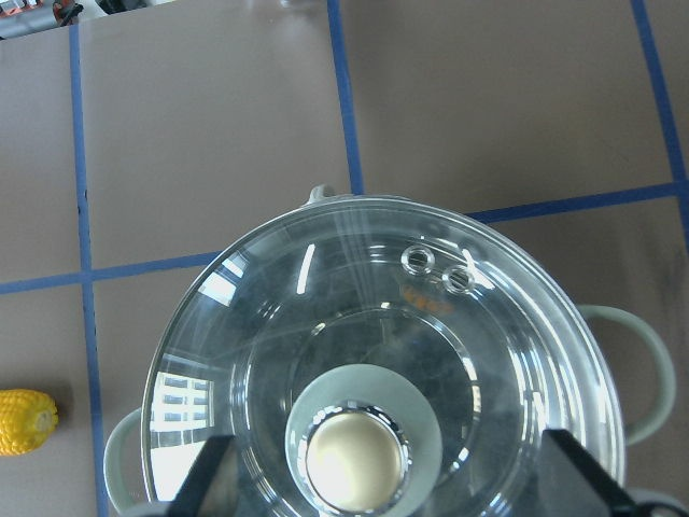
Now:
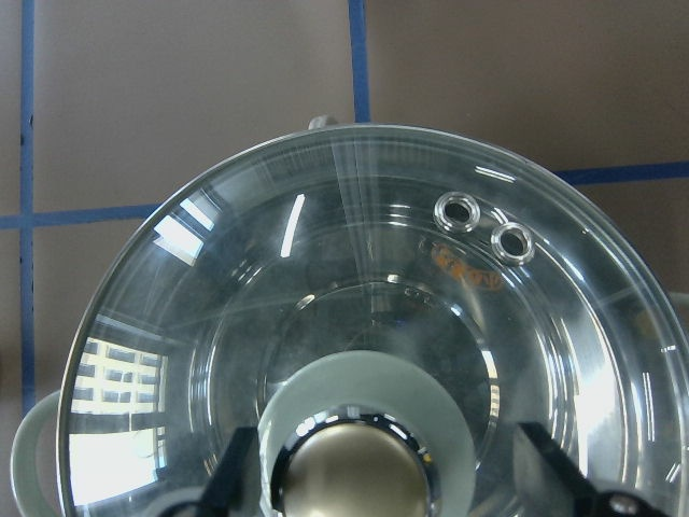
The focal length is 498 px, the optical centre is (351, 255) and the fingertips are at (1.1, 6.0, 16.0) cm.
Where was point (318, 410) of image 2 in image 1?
[327, 405]
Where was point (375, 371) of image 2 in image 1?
[366, 377]
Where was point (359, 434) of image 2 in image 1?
[356, 420]
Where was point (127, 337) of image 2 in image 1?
[185, 368]
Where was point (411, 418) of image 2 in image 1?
[393, 409]
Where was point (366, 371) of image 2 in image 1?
[360, 377]
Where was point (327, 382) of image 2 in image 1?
[333, 386]
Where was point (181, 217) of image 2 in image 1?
[223, 272]
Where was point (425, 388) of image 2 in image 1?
[402, 387]
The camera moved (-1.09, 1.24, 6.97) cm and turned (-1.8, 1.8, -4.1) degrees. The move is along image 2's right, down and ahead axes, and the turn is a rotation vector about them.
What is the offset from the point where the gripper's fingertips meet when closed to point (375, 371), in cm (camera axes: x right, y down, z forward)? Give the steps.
In image 1: (366, 377)
Lens distortion: small
Without the rotation = (366, 377) rotated by (1.8, -1.8, 4.1) degrees = (342, 361)
Shift in x = 342 − 375 = -33 px
Pixels from centre = 342 − 351 = -9 px
Depth = (focal length × move right − pixels from centre × move ahead) / shift = (498 × (-1.09) − (-9) × 6.97) / (-33) = (-542.82 − (-62.73)) / (-33) = -480.09 / (-33) = 14.5 cm
Right of the camera = (x − centre x) × depth / focal length = (375 − 351) × 14.5 / 498 = 0.7 cm
Down from the camera = (y − centre y) × depth / focal length = (371 − 255) × 14.5 / 498 = 3.4 cm
From the fingertips = (right, down, depth) − fingertips = (0.7, 3.4, 14.5) − (1.1, 6.0, 16.0) = (-0.4, -2.6, -1.5) cm
Would the fingertips close on that exact spot? no
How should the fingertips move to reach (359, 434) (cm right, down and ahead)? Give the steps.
In image 1: (356, 420)
Lens distortion: small
Without the rotation = (356, 420) rotated by (1.8, -1.8, 4.1) degrees = (329, 402)
Shift in y = 402 − 434 = -32 px
Pixels from centre = 402 − 255 = 147 px
Depth = (focal length × move down − pixels from centre × move ahead) / shift = (498 × 1.24 − 147 × 6.97) / (-32) = (617.52 − 1024.59) / (-32) = -407.07 / (-32) = 12.7 cm
Right of the camera = (x − centre x) × depth / focal length = (359 − 351) × 12.7 / 498 = 0.2 cm
Down from the camera = (y − centre y) × depth / focal length = (434 − 255) × 12.7 / 498 = 4.6 cm
From the fingertips = (right, down, depth) − fingertips = (0.2, 4.6, 12.7) − (1.1, 6.0, 16.0) = (-0.9, -1.4, -3.3) cm
Would the fingertips close on that exact spot? maybe
